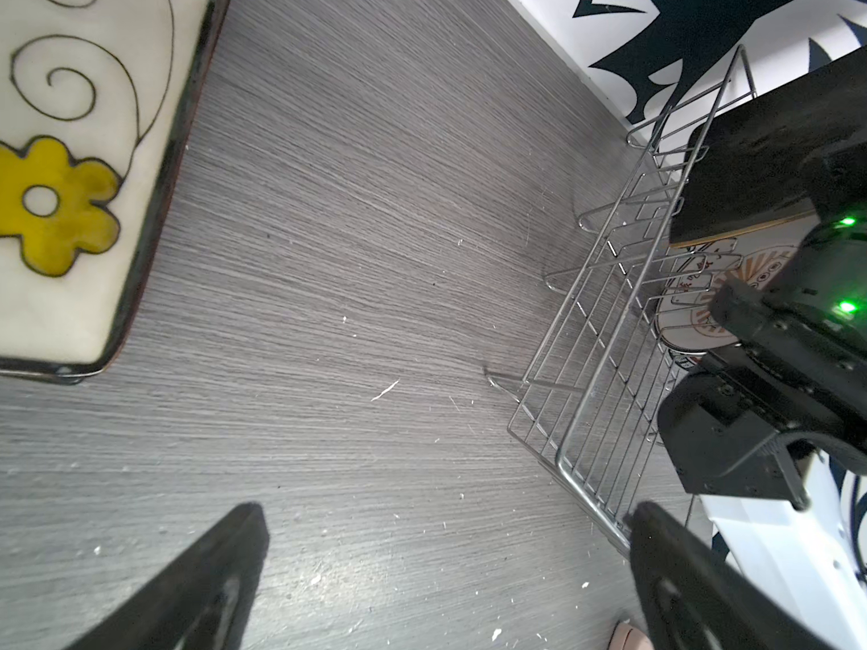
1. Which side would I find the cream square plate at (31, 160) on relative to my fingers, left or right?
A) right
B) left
B
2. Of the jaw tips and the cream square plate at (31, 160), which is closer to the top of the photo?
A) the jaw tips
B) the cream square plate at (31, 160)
B
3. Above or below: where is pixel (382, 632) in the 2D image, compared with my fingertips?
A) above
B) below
B
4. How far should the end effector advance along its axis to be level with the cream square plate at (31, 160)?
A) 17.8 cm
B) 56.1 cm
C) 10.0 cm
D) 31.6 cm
C
